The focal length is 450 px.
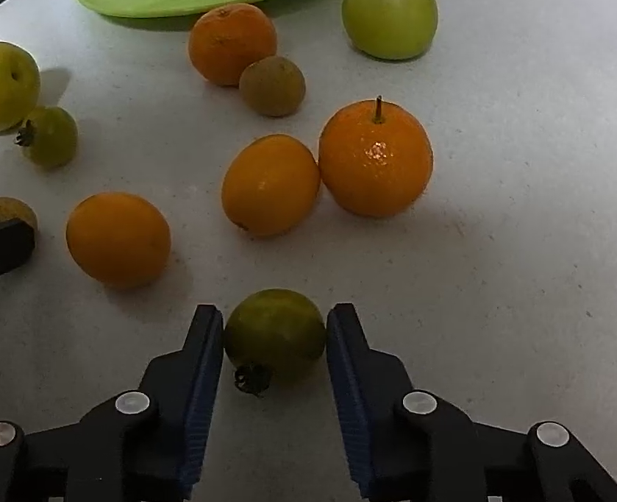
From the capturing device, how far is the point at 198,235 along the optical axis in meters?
0.165

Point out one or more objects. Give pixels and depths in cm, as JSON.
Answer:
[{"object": "oranges", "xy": [118, 239], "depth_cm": 13.4}, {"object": "green fruit", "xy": [275, 343], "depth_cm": 11.8}]

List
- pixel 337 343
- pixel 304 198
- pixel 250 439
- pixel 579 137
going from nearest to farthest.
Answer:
pixel 337 343
pixel 250 439
pixel 304 198
pixel 579 137

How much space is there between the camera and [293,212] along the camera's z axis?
5.88 inches

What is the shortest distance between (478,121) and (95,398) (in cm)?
19.1

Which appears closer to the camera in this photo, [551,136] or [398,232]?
[398,232]

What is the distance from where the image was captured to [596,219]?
0.160m

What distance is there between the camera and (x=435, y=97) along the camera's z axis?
0.652ft

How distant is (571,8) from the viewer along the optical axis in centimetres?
24.7

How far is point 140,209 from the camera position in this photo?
14.0 centimetres

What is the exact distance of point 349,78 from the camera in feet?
0.683

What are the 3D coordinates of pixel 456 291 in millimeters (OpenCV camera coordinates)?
(50, 15, 149)

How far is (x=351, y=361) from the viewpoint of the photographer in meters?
0.099

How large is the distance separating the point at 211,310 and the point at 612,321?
0.138 meters

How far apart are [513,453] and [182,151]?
0.553ft

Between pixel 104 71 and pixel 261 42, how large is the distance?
10.2cm

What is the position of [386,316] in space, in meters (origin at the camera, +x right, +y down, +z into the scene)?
(0.025, 0.021, 0.146)

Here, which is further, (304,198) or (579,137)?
(579,137)
